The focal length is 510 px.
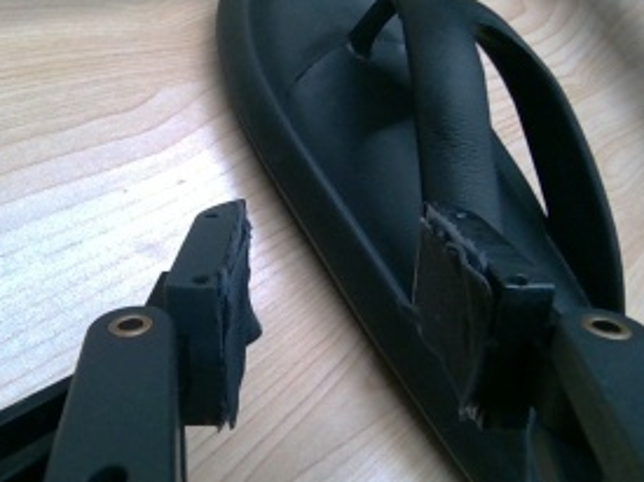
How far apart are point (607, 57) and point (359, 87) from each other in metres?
0.270

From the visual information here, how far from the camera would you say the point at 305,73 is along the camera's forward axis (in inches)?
8.09

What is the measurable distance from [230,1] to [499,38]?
0.366 ft

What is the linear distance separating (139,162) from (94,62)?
0.139 ft

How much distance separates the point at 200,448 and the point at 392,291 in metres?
0.078

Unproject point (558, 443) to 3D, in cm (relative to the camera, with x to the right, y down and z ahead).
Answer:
(3.4, 2.9, 7.5)

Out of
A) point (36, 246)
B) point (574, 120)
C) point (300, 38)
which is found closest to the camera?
point (36, 246)

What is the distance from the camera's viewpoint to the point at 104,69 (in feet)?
0.577

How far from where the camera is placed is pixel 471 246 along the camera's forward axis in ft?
0.295

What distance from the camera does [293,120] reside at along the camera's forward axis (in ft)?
0.616

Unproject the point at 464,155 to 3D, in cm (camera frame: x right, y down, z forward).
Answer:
(4.6, -2.8, 16.9)

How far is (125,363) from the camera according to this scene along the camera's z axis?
6.4cm

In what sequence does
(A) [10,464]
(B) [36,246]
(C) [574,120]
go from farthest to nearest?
(C) [574,120] > (B) [36,246] > (A) [10,464]

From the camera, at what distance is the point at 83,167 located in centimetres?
15.8

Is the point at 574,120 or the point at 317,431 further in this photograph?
the point at 574,120

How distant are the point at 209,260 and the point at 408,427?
0.126m

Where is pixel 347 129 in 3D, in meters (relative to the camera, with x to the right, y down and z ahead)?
(0.010, -0.044, 0.203)

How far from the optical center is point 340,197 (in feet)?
0.589

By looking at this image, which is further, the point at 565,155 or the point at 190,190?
the point at 565,155

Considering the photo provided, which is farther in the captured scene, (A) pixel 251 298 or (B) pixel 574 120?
(B) pixel 574 120

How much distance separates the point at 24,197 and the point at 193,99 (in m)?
0.073

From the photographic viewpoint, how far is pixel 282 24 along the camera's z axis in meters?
0.209

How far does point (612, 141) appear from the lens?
33.9cm
